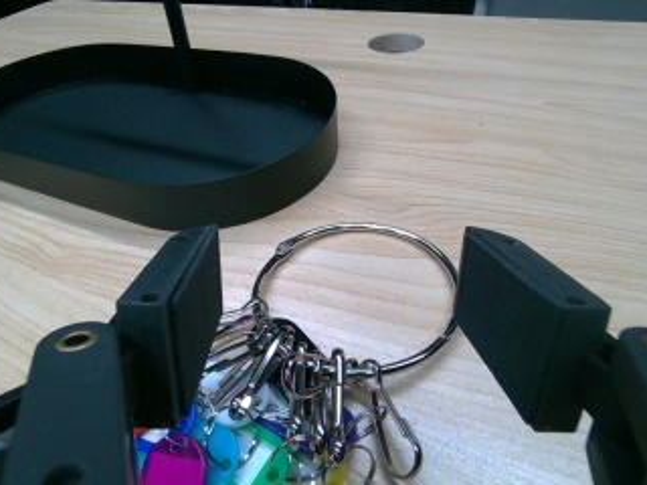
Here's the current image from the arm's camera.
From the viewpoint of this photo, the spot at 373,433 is 0.14 m away.
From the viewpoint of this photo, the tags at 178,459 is 0.13 m away.
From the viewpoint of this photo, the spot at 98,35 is 0.47 m away.
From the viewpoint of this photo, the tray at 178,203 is 0.21 m away.
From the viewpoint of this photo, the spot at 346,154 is 0.27 m away.
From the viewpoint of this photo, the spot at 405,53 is 0.38 m away.
